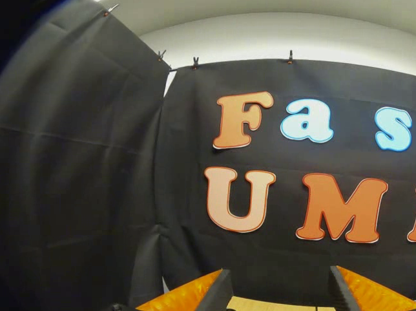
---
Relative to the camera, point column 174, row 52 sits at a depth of 145 centimetres.
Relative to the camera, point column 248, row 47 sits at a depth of 124 centimetres.
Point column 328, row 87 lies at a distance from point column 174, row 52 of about 118 centimetres.
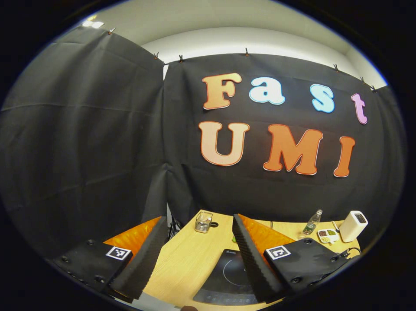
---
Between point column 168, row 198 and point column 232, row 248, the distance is 79 centimetres.
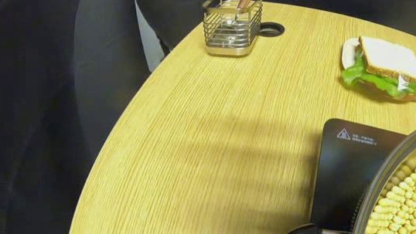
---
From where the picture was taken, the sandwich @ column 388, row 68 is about 26 centimetres away.
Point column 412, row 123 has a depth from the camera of 24 centimetres.
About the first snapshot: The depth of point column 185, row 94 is 122 centimetres.
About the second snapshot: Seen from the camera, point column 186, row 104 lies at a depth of 102 centimetres.
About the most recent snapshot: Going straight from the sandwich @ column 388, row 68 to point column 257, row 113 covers 19 centimetres.
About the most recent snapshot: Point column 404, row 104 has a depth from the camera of 26 centimetres.
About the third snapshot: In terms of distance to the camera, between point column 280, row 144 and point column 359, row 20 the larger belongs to point column 359, row 20.
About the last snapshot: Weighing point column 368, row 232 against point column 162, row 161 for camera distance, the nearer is point column 368, row 232.
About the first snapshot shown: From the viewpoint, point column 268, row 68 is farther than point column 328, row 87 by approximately 19 centimetres.
